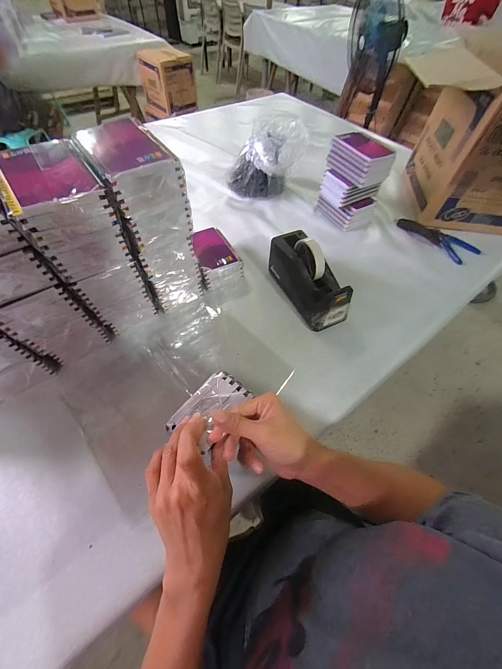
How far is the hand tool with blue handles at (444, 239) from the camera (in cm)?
68.7
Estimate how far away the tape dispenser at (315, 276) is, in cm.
53.3
